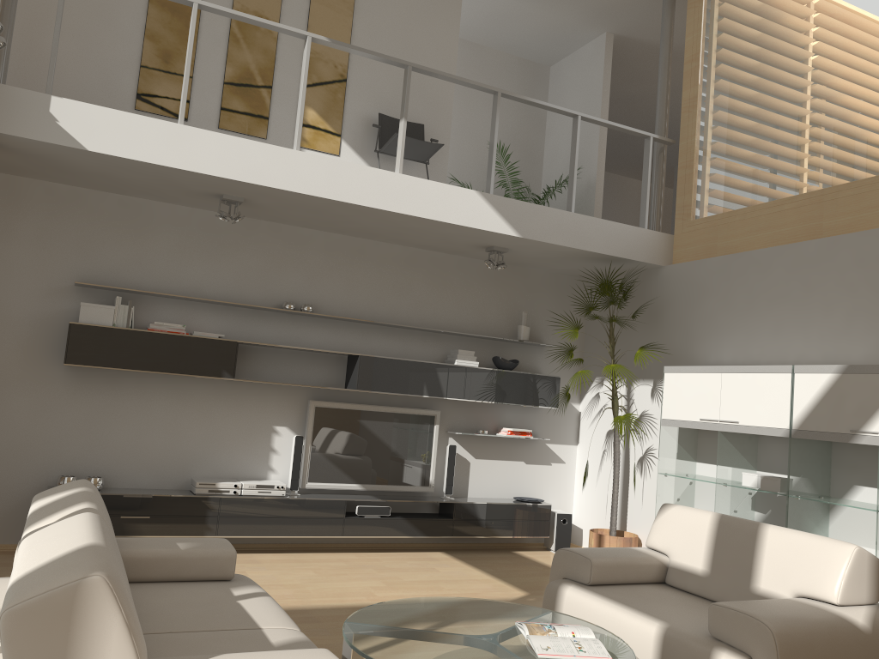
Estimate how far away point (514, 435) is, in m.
7.184
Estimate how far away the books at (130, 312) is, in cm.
573.9
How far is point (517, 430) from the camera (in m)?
7.176
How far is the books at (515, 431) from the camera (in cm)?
719.7
